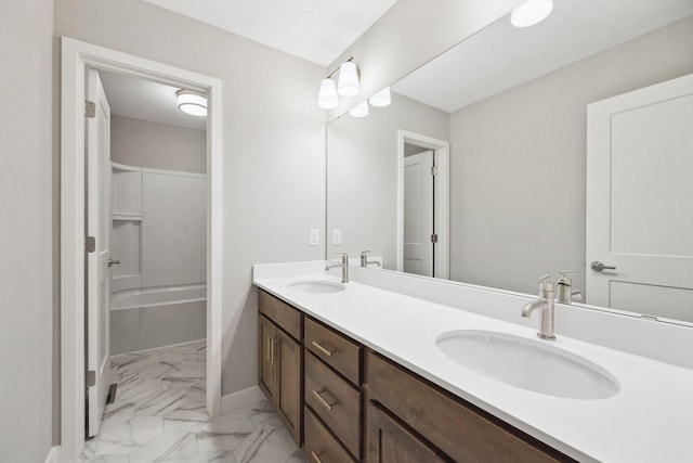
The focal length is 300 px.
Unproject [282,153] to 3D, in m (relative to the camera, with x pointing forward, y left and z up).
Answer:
(2.08, 0.45, 0.54)

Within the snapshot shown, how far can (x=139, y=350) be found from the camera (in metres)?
2.82

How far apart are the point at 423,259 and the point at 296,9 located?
1.58 meters

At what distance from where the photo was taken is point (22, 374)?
108 centimetres

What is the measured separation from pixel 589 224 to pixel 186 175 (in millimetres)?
3682

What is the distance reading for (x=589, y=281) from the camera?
3.05ft

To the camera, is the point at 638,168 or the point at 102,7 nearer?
the point at 638,168

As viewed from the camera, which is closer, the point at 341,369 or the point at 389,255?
the point at 341,369

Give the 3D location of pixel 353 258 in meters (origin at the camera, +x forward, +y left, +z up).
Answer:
(2.05, -0.05, -0.19)

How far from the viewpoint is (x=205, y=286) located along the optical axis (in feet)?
11.3

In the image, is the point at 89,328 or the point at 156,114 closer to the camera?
the point at 89,328

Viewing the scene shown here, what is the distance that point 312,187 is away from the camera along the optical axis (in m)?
2.21

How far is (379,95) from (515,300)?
134 centimetres

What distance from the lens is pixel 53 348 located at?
4.66ft

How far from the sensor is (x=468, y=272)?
130cm

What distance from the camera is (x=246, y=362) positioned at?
1.96m

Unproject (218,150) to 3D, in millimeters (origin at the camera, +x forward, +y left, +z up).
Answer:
(1826, 786, 497)

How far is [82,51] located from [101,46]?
0.09m

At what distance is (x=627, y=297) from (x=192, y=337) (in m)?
3.43

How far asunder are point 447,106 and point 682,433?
1261mm

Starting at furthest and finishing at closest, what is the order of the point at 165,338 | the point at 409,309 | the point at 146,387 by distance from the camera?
the point at 165,338 → the point at 146,387 → the point at 409,309

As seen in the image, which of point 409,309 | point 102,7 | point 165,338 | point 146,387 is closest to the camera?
point 409,309

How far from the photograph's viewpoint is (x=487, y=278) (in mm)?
1228
